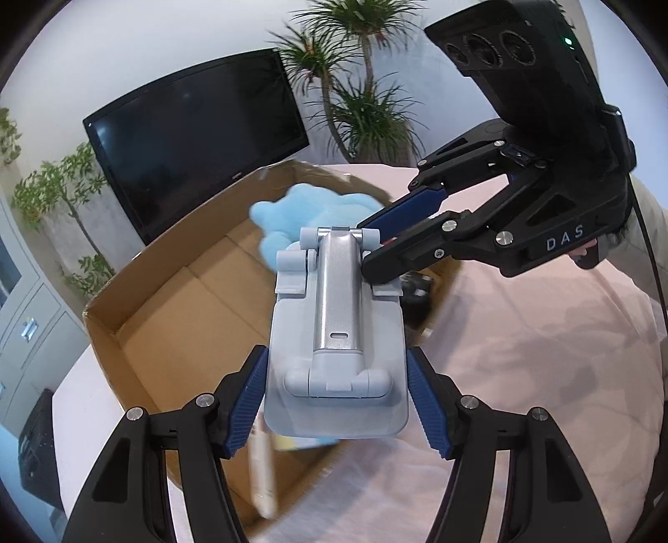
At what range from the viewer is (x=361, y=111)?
1259 millimetres

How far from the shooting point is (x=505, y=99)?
0.08 metres

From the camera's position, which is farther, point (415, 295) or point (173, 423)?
point (415, 295)

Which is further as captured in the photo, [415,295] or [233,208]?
[233,208]

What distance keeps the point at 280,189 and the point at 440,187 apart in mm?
373

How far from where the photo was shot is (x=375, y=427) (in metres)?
0.10

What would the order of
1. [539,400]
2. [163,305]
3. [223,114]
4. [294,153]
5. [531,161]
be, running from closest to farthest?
[531,161] → [539,400] → [163,305] → [223,114] → [294,153]

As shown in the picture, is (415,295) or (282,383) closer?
(282,383)

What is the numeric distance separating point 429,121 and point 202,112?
1.47 meters

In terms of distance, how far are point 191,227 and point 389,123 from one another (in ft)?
4.42

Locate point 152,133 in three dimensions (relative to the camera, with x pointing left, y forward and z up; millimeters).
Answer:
(766, 753, 618)

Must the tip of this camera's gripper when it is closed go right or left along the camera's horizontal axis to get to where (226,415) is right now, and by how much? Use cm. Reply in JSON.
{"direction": "left", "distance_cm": 3.6}

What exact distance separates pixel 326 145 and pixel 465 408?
1817mm

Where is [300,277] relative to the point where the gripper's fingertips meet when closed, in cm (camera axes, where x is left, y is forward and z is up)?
(1.9, 1.9, 3.7)

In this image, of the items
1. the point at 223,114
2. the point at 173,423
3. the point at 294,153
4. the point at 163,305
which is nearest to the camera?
the point at 173,423

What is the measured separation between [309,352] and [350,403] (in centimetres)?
3.1

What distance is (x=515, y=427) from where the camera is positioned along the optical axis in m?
0.06

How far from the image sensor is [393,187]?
26.74 inches

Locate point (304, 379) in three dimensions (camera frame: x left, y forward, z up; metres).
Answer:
(0.013, 0.105, -0.042)

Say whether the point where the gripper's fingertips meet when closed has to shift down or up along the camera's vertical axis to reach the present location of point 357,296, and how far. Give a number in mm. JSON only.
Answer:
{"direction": "up", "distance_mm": 27}

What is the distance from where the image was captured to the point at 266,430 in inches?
7.39

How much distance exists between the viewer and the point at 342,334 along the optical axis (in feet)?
0.37

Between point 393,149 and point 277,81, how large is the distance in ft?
2.62

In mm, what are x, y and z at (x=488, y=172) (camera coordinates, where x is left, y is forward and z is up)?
(-99, 133, 69)

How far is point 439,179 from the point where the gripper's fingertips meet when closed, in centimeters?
11.8

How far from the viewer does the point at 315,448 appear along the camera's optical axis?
236 mm

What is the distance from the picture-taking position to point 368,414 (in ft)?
0.34
